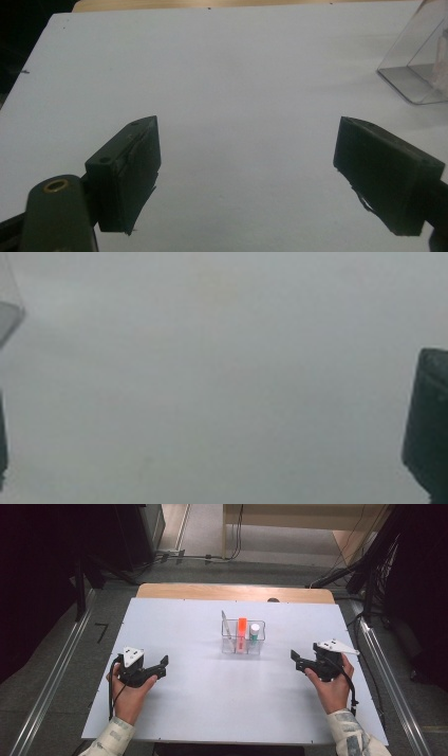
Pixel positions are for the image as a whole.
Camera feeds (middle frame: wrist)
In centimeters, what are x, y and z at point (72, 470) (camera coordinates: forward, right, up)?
(18.6, -5.4, -3.3)

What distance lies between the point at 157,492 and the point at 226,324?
3.28 inches

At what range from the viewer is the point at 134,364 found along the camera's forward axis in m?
0.217

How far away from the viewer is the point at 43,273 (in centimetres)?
25.0

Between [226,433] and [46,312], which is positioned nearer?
[226,433]

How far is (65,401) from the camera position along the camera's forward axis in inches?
8.05

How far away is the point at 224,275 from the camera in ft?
0.829

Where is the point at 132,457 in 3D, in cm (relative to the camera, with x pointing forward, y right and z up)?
(19.0, -3.3, -2.9)

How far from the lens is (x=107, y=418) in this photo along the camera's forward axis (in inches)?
7.90

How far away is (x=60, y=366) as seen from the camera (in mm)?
215

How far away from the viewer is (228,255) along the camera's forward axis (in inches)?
10.29

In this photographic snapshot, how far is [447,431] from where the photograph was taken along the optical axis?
3.59 inches

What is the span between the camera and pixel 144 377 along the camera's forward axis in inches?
8.42

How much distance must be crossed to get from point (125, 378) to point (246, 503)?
0.070 m

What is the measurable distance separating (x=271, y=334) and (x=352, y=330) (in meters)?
0.034

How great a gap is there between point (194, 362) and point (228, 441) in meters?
0.040

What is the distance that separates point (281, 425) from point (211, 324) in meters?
0.057

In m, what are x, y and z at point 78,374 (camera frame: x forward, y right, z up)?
(0.213, -0.059, 0.001)

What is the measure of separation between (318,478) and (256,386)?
4.4 centimetres
